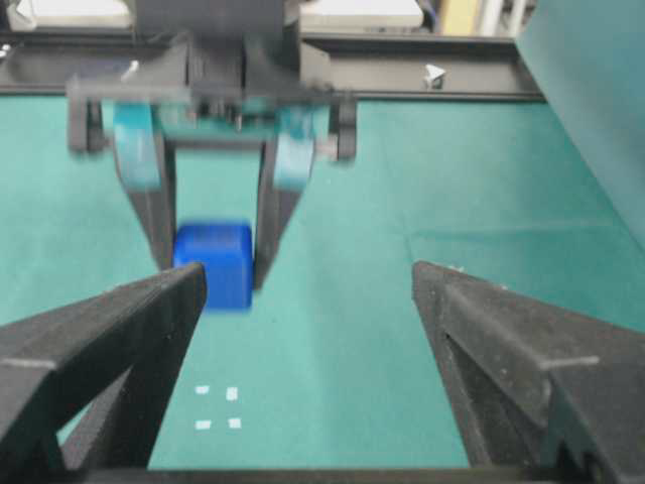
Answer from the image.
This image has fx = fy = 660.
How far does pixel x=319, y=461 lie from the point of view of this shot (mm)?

About 381 mm

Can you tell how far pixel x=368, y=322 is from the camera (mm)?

About 465 mm

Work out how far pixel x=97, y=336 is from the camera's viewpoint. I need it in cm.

About 10.0 cm

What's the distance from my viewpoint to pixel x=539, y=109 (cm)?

About 72.1 cm

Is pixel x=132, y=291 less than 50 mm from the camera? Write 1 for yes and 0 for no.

0

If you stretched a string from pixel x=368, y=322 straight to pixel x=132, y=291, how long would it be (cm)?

About 35.1 cm

